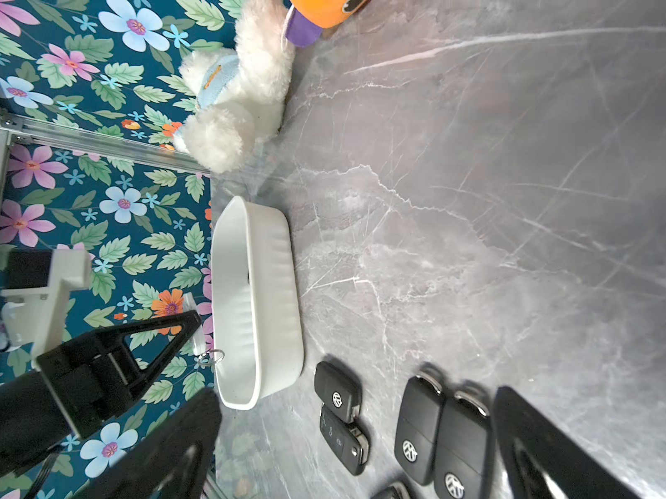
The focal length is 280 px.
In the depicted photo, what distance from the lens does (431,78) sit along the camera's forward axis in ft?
0.699

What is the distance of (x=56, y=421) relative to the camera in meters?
0.205

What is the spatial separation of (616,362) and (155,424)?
830 millimetres

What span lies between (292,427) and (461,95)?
385 mm

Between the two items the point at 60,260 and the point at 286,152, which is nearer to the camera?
the point at 60,260

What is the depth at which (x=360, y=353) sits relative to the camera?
0.267 meters

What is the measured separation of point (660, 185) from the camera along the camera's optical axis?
118 millimetres

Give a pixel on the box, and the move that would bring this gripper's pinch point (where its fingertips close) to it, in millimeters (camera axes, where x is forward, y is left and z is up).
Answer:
[263, 302], offset (220, 81, -6)

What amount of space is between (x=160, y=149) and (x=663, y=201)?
892 mm

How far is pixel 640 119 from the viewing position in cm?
12.3

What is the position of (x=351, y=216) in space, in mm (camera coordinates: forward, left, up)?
(283, -20, 32)

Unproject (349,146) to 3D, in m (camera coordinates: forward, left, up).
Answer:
(0.289, -0.018, 0.100)

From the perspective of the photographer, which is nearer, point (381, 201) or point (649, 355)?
point (649, 355)

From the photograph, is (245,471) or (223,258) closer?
(223,258)

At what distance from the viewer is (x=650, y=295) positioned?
120 millimetres

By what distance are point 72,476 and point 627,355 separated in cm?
88.2

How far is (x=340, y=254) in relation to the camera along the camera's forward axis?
29.5cm

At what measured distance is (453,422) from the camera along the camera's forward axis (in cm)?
17.9
